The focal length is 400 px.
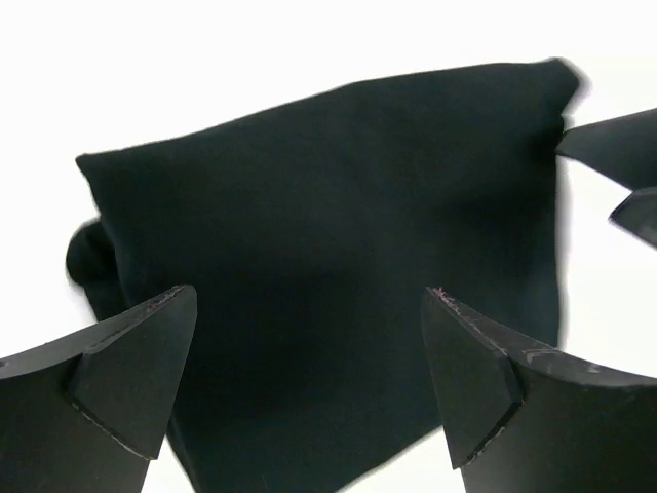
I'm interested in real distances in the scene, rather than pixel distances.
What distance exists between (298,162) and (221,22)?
75mm

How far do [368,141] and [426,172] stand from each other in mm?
46

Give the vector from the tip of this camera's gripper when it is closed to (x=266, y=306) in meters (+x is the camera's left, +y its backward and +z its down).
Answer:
(0.025, -0.074, 0.014)

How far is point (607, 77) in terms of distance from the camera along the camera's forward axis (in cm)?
30.7

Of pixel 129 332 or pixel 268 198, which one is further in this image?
pixel 268 198

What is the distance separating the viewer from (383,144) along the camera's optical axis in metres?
0.23

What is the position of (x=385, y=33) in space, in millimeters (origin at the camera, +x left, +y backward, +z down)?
(-37, -226, -122)

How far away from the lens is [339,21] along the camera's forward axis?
21.3 centimetres

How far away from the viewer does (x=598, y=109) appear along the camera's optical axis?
0.31 metres

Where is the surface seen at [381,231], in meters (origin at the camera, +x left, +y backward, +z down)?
(-0.036, -0.241, -0.011)

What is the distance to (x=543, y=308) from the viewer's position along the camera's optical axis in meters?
0.31

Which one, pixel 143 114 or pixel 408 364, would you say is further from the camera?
pixel 408 364

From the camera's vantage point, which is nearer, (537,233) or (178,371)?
(178,371)

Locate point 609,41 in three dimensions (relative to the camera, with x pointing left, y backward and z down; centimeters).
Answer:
(-21.7, -29.9, -15.7)

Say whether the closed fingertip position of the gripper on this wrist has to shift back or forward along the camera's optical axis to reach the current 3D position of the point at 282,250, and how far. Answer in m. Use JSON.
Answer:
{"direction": "forward", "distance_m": 0.066}

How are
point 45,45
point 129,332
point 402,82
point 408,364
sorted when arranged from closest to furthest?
point 129,332, point 45,45, point 402,82, point 408,364

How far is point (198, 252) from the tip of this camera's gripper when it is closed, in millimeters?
75

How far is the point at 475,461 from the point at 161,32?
0.670 feet

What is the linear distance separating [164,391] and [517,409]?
9.7 centimetres

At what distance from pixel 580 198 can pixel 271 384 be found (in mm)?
285

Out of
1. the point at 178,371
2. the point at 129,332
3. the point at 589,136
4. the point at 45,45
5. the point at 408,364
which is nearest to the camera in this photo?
the point at 129,332

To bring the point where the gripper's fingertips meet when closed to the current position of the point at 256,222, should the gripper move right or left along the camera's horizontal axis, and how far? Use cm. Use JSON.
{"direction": "left", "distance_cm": 2.7}

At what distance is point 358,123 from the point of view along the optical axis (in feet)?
0.73

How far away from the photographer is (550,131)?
0.28 meters

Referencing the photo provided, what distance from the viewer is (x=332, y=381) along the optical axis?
0.25m

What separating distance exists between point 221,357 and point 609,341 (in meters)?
0.39

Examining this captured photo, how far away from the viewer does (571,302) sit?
0.36 m
